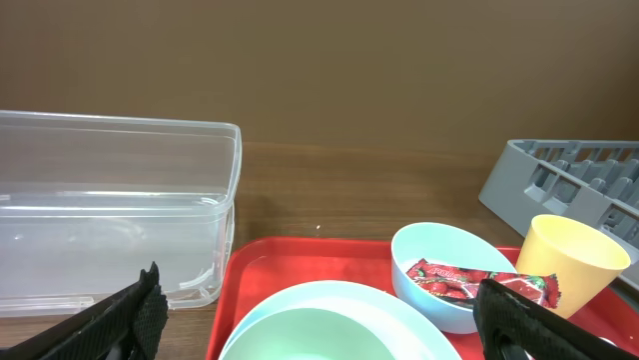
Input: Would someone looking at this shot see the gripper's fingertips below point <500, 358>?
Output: no
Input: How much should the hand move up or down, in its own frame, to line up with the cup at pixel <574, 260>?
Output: 10.8 cm down
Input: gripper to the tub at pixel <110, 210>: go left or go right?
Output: left
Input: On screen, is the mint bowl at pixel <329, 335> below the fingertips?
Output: yes
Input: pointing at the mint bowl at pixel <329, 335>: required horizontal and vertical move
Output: 0.8 cm right, 13.9 cm down
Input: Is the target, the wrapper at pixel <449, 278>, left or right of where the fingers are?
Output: right
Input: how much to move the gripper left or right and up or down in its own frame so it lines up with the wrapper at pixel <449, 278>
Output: 12.7 cm right, 15.0 cm down
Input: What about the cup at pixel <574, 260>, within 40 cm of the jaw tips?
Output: yes
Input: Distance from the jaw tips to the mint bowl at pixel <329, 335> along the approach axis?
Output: 9.7 cm
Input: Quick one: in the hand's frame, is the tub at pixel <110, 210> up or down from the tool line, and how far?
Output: 4.6 cm down
